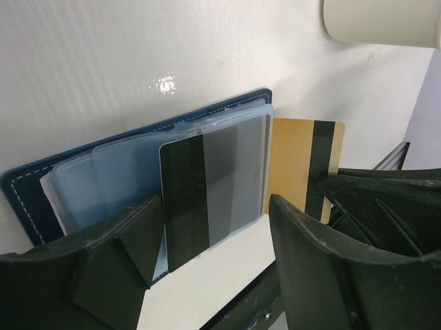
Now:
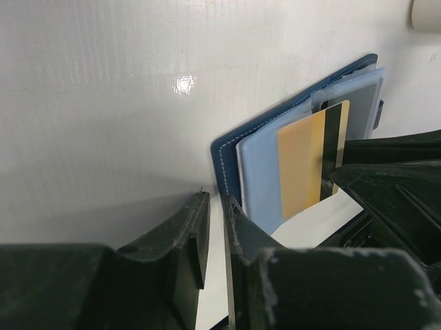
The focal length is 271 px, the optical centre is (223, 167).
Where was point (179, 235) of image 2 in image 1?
on the gripper
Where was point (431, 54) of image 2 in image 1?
[366, 53]
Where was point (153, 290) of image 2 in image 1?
on the gripper
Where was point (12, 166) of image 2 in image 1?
out of view
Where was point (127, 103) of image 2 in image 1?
out of view
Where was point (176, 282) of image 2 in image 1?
on the gripper
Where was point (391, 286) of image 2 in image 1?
on the gripper
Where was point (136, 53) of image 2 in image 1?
out of view
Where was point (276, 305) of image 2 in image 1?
on the gripper
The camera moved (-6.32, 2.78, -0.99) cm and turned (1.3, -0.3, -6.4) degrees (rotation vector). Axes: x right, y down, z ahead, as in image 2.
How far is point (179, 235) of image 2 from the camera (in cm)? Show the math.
Match in image 1: it moves with the camera, so can't triangulate
Depth by eye ~ 8.6 cm
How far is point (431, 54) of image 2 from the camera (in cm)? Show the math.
Match in image 1: (366, 53)
Lens distortion: small
With the camera's turn undone = (366, 53) rotated by (-1.3, 0.3, 6.4) degrees = (378, 76)
Disparity in x = 378 - 431 = -53 px
Pixels from centre = 378 - 223 = 155 px
Depth = (focal length * move right - pixels from centre * move ahead) / disparity = (271 * (-6.32) - 155 * (-0.99)) / (-53) = (-1712.72 - (-153.45)) / (-53) = -1559.27 / (-53) = 29.4 cm
